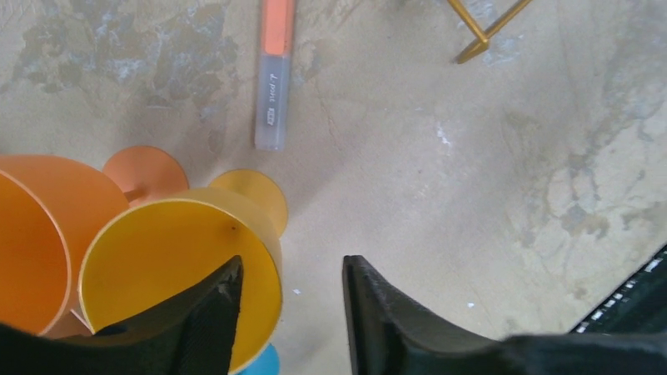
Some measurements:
Question: How far is the orange marker seen at (271, 69) from where the picture was taken (centimetres)? Just the number.
Answer: 27.4

Question: Would lining up on the orange marker seen at (271, 69) mean heading right? Reply YES or NO.
Answer: NO

